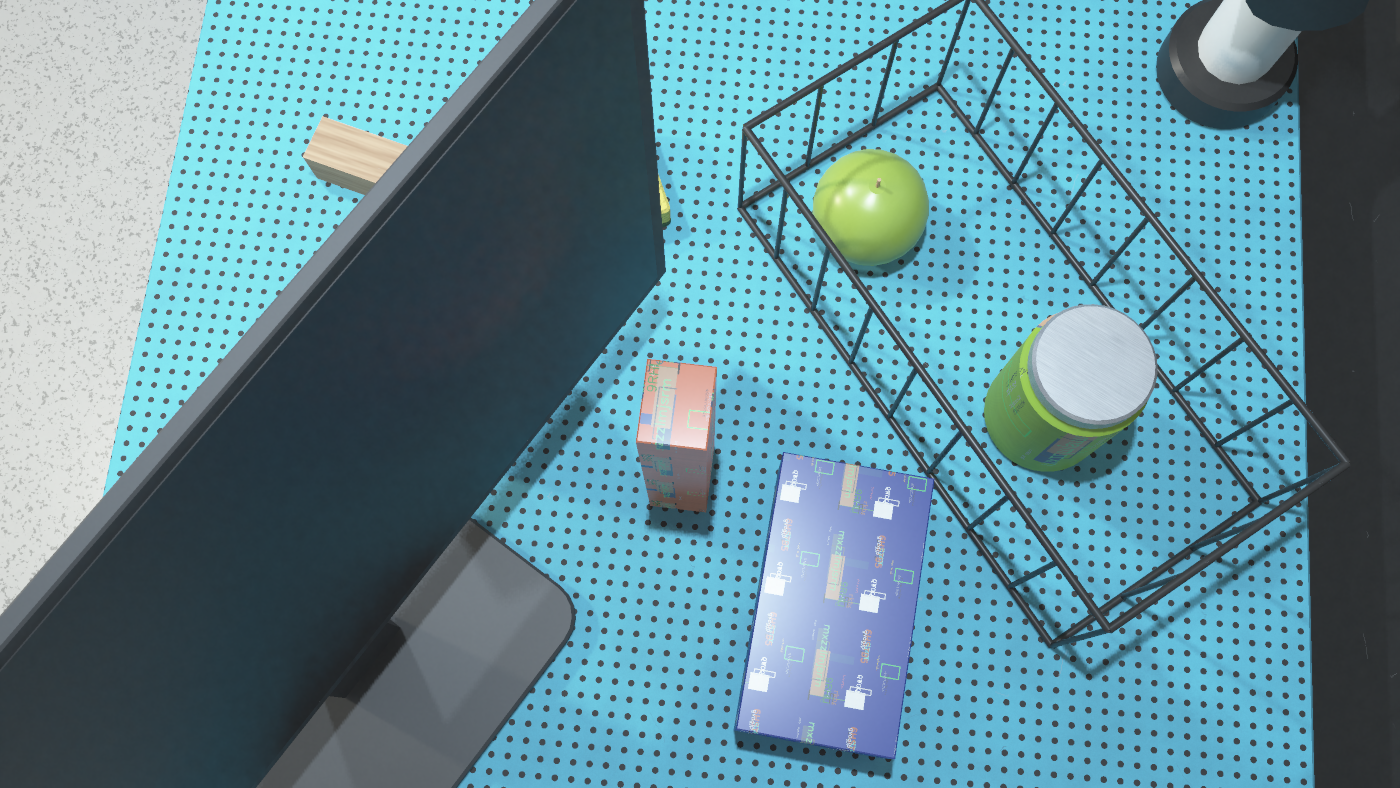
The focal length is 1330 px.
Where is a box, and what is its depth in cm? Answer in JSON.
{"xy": [835, 606], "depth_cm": 80.3}
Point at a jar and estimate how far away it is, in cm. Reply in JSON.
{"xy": [1070, 387], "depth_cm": 77.0}
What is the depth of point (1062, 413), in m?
0.77
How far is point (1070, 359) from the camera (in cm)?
77.5
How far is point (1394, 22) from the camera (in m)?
1.02
